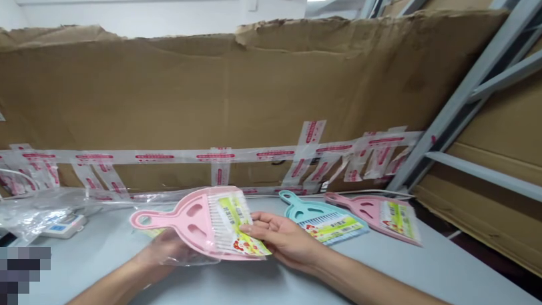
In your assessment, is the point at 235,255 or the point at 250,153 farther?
the point at 250,153

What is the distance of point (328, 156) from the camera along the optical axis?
54.6cm

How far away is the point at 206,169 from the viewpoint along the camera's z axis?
48.9 centimetres

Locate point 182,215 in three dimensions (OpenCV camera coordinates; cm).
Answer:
(-13.6, 13.0, 30.1)

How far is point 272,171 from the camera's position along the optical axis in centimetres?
54.5

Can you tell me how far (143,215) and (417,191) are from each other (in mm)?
686

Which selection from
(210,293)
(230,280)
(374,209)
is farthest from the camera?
(374,209)

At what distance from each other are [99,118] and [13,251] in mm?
368

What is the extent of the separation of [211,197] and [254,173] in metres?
0.194

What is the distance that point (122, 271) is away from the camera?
22.6 cm

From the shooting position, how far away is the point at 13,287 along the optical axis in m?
0.238

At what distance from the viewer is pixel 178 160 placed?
0.433 meters

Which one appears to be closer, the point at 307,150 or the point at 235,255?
the point at 235,255

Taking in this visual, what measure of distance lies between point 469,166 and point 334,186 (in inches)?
9.76

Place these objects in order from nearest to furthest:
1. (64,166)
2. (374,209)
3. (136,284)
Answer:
1. (136,284)
2. (64,166)
3. (374,209)

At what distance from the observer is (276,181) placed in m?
0.591

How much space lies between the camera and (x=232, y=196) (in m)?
0.372

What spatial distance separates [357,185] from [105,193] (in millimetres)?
694

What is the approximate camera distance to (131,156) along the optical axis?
40.1cm

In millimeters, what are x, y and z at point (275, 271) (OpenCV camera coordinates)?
(11, 279, 361)

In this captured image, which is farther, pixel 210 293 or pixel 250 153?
pixel 250 153

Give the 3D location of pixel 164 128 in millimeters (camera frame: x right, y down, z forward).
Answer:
(-204, -65, 388)

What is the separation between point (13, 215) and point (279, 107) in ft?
2.092
